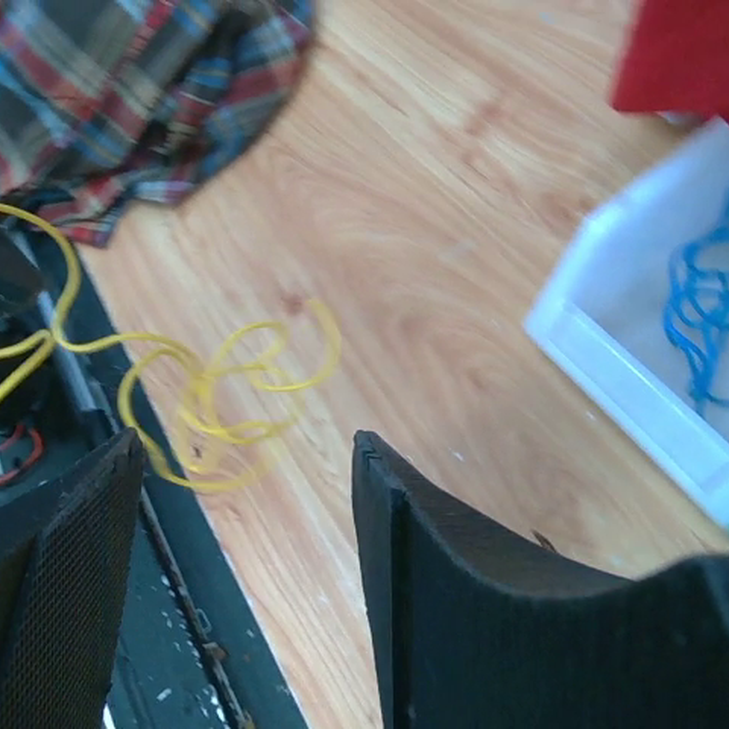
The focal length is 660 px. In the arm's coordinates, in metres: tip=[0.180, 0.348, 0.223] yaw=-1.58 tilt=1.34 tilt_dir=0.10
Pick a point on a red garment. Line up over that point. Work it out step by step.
Red garment: pixel (713, 61)
Spot straight below the gripper: (432, 572)
Offset right in the picture: about 0.135 m
Offset up in the picture: about 0.134 m
Picture right, in the arm's axes = (cos(yaw), sin(yaw)) = (cos(-1.58), sin(-1.58)) = (-0.009, -1.000)
Picture up, in the arm's axes = (-sin(yaw), cos(yaw)) = (1.000, -0.009)
Move = offset right * picture right + offset up * picture up = 0.135 * (-0.009, -1.000) + 0.134 * (1.000, -0.009) = (0.133, -0.136) m
Goal = tip + move = (0.180, 0.348) + (0.133, -0.136) = (0.313, 0.212) m
Length of the move = sqrt(0.133^2 + (-0.136)^2) = 0.190 m
Already lined up (within 0.02 m)? 0.190 >= 0.02, so no
